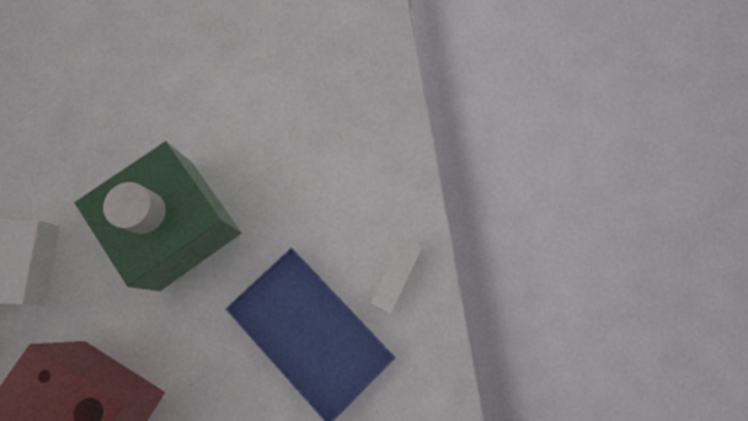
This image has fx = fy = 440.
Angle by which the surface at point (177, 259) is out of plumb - 1°
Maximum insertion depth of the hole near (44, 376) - 0.8 cm
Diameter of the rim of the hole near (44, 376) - 1.1 cm
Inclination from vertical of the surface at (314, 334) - 90°
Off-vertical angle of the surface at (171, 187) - 90°
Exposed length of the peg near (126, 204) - 2.6 cm
